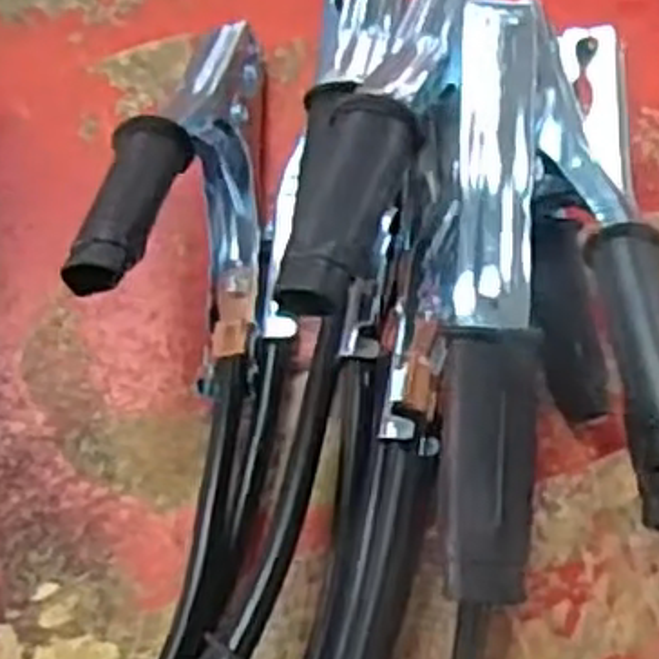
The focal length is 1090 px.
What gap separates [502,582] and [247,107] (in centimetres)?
20.5

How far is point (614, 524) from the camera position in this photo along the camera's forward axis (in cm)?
32.8

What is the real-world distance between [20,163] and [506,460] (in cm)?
23.1

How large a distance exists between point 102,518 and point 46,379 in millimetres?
52

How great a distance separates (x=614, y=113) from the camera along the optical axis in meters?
0.319

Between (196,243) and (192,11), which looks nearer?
(196,243)

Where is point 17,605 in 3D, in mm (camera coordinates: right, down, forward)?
(-92, 81, 329)

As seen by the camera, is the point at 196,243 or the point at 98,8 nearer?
the point at 196,243

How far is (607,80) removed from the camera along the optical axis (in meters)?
0.321

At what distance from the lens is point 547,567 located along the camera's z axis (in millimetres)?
325

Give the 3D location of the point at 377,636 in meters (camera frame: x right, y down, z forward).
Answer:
(0.013, 0.084, 0.308)

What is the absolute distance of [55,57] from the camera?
41.0 centimetres

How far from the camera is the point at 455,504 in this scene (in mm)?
245

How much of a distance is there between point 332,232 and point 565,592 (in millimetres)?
137

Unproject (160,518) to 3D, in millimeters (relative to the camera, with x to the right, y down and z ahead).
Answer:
(-51, 57, 336)

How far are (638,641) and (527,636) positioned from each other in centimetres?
3.1

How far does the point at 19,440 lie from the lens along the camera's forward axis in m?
0.351

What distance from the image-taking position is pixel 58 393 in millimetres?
357

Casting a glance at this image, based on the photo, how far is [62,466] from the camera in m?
0.346

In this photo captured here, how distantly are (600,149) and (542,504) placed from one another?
0.107 m
